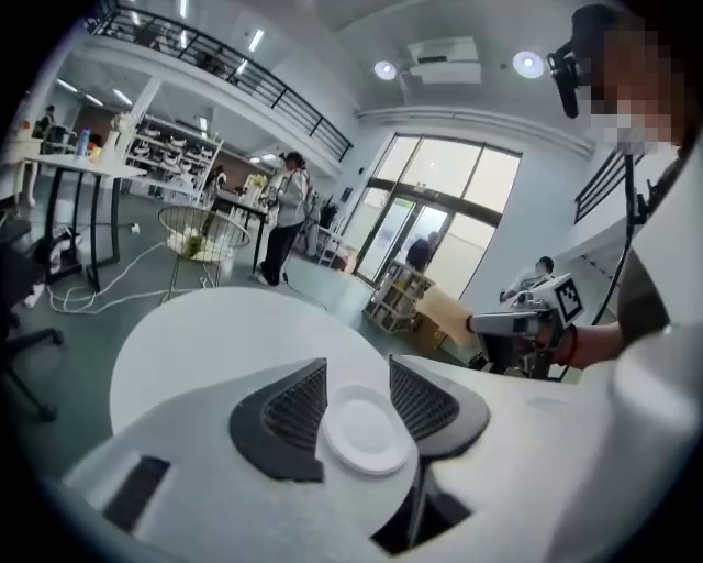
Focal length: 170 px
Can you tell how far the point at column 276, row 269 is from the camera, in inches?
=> Roughly 73.6 in.
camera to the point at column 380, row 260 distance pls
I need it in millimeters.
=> Maybe 3640 mm.
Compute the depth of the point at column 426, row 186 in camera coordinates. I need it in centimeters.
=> It's roughly 313.7 cm from the lens.
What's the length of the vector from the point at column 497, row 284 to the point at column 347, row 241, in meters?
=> That's roughly 3.235 m.
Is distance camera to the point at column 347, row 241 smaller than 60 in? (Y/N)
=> N
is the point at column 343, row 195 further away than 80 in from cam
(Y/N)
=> Y
